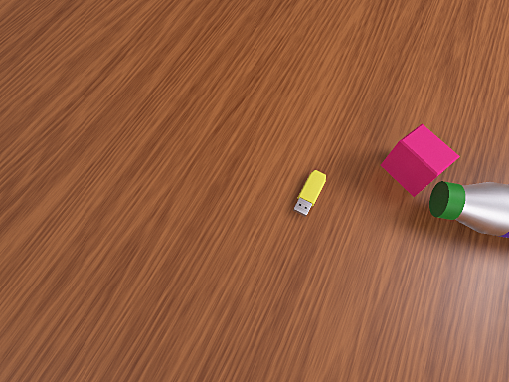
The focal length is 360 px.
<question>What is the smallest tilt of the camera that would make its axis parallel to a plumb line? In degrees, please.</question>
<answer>27°</answer>
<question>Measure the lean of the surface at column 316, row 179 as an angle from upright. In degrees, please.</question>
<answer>88°</answer>
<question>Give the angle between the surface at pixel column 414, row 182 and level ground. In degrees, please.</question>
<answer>90°</answer>
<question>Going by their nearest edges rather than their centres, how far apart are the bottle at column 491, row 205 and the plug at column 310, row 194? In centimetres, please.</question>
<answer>9.1 cm</answer>
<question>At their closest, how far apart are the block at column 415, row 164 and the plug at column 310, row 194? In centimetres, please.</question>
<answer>5.5 cm</answer>
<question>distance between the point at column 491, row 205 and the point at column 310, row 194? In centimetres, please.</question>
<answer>13.8 cm</answer>
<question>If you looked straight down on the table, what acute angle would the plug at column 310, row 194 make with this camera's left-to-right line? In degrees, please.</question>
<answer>62°</answer>
